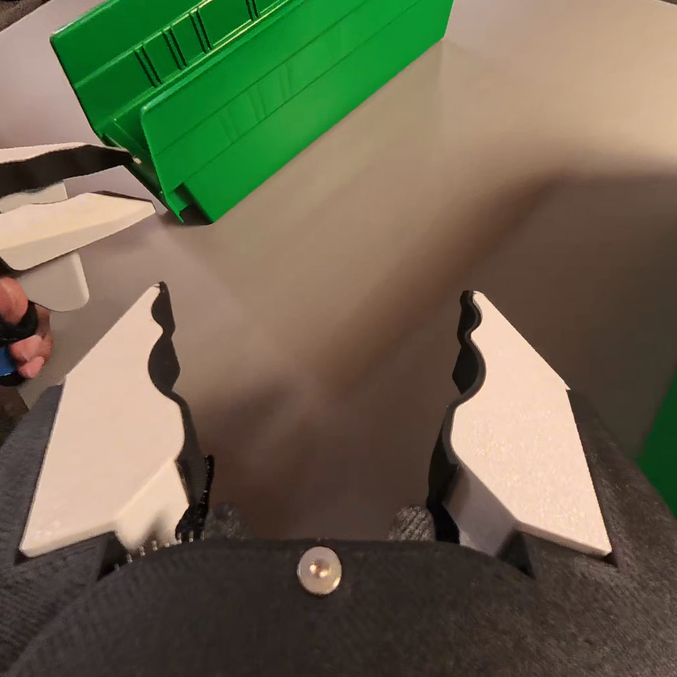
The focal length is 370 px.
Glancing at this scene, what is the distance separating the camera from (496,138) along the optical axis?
271 millimetres

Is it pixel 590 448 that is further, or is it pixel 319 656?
pixel 590 448

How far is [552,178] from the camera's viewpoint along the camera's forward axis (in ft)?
0.836

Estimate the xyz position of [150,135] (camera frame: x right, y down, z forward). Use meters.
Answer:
(-0.098, -0.105, 0.179)

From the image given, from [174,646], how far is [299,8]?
0.262 metres

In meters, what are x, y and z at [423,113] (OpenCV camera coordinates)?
(0.066, -0.180, 0.286)

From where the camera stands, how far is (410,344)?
0.223 meters

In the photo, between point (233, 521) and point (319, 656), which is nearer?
point (319, 656)

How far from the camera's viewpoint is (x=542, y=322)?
222mm

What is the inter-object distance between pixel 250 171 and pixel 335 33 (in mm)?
101

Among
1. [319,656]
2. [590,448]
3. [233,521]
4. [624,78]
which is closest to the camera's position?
[319,656]

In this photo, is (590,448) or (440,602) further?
(590,448)

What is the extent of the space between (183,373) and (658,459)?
248 millimetres

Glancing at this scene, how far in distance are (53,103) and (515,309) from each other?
0.454 m

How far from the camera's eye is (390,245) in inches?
9.77

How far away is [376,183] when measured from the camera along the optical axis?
0.875 feet

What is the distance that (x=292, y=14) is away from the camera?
190 mm

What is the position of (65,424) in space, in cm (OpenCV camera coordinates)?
(-5.6, 1.7, 7.3)

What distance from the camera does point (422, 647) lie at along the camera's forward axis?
0.047 m

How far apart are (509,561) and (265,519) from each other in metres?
0.159

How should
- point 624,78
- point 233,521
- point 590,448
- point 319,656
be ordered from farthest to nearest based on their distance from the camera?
point 624,78
point 233,521
point 590,448
point 319,656

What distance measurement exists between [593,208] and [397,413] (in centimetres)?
18.6

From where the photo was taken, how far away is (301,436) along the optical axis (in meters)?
0.210
